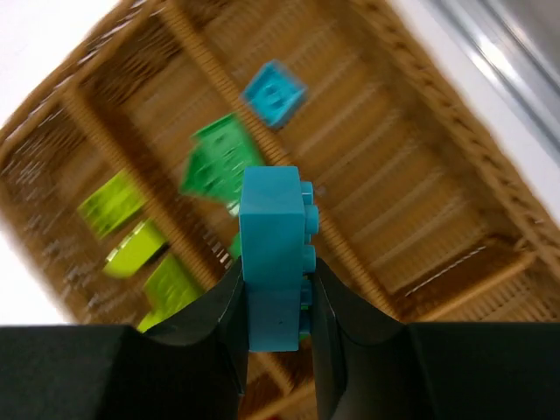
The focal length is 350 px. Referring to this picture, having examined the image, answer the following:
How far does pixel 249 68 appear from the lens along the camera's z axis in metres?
0.26

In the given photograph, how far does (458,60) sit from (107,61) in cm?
24.7

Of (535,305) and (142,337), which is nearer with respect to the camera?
(142,337)

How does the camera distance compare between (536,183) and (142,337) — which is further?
(536,183)

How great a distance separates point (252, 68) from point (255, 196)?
0.18 metres

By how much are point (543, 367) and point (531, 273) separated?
0.786 ft

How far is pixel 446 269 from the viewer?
24.6 centimetres

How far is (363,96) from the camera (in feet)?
0.81

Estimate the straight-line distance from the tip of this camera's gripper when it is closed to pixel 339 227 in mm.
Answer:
120

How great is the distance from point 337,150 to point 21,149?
233mm

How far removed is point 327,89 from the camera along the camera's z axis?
9.86 inches

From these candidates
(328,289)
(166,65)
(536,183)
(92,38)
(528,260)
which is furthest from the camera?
(166,65)

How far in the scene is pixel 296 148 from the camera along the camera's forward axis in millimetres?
259

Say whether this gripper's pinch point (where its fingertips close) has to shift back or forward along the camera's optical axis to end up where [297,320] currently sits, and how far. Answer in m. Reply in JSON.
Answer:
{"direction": "back", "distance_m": 0.028}

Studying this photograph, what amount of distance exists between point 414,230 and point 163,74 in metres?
0.23

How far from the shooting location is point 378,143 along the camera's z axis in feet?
0.81

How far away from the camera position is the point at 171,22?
0.697 feet

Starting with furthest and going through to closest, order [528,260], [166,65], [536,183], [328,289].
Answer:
1. [166,65]
2. [536,183]
3. [528,260]
4. [328,289]

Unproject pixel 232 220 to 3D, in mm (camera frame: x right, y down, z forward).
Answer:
(-43, 5, 273)

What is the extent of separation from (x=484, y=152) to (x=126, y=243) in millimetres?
245

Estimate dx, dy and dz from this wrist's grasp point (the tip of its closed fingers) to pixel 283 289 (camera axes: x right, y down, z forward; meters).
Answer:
(0.002, 0.003, -0.036)

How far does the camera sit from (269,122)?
0.789 ft

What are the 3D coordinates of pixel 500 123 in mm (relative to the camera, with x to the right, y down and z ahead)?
(155, -65, 246)

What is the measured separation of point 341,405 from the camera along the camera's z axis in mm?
66

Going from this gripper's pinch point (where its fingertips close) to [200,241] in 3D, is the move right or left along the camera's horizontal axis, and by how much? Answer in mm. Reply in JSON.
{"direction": "left", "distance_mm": 60}

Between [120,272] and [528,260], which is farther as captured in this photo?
[120,272]

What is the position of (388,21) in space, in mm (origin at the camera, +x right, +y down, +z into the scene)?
(57, -108, 191)
